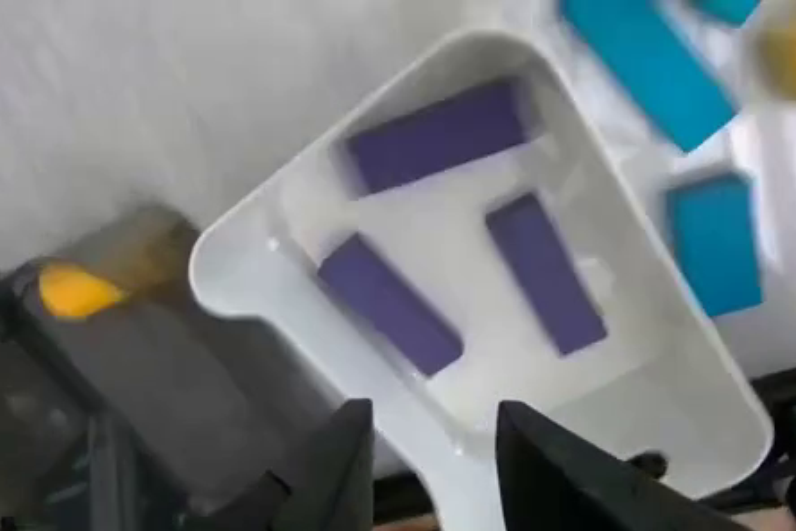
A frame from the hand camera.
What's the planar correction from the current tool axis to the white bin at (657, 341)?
Right 4.8 inches, down 2.0 inches.

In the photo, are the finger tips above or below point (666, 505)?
Above.

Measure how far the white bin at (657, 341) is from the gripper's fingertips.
8.3 inches.

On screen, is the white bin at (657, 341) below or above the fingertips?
Above.

